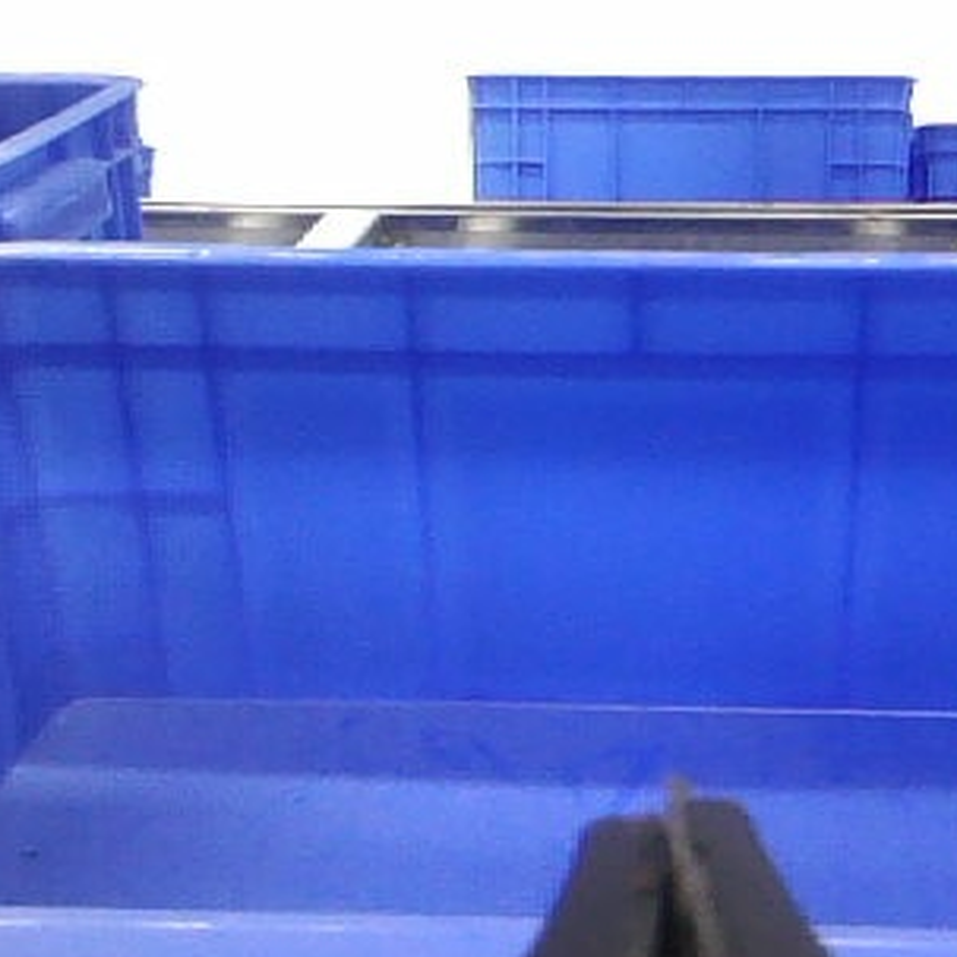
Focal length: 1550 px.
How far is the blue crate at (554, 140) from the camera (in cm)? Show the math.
Actual span ≈ 42.1 cm
Opposite edges: (475, 138), (908, 138)
Span in the image = 908 - 475 = 433 px
Depth = focal length * actual span / span in the image = 1550 * 42.1 / 433 = 150.7 cm
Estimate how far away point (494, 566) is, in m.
0.513
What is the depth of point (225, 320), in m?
0.484
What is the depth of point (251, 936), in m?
0.194
